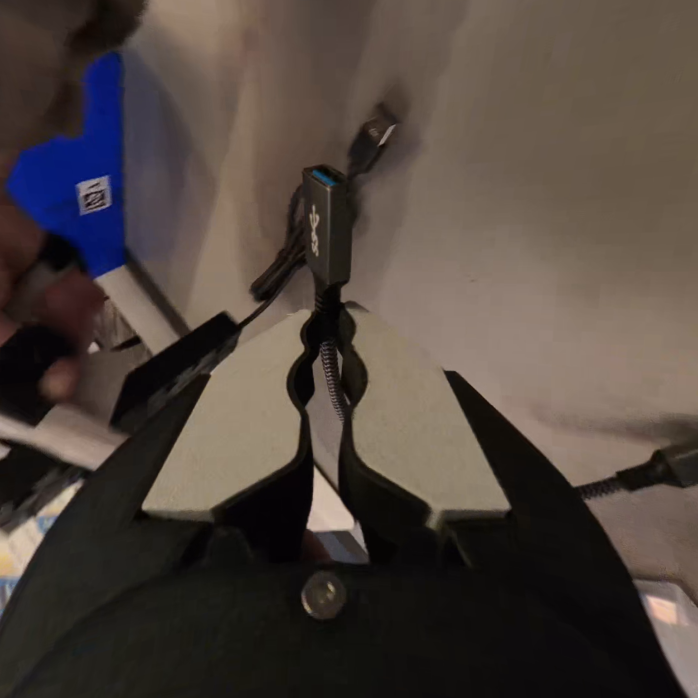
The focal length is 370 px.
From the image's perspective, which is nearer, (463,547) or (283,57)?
(463,547)

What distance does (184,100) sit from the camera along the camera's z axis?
9.86 inches

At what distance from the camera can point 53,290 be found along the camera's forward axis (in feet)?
0.669

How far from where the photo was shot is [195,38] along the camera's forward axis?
21.8cm

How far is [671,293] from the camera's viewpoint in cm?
14.5

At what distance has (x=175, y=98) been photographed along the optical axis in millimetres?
254

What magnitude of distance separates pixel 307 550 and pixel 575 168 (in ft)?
0.548

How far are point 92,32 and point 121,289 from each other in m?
0.438

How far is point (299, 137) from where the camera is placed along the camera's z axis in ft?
0.682

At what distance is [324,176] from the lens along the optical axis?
0.096 m

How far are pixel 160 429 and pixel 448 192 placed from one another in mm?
160

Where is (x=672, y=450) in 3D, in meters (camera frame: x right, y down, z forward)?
(0.136, 0.042, 0.166)

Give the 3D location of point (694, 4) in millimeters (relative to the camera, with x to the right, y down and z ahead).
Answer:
(97, -98, 108)

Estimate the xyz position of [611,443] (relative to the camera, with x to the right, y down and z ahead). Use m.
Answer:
(0.126, 0.046, 0.188)

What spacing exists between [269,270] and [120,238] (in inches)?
11.35

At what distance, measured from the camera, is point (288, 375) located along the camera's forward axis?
0.303ft

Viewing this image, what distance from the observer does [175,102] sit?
256 mm

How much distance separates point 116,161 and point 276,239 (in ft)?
0.695

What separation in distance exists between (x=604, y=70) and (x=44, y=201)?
40.3 cm

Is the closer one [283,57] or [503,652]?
[503,652]
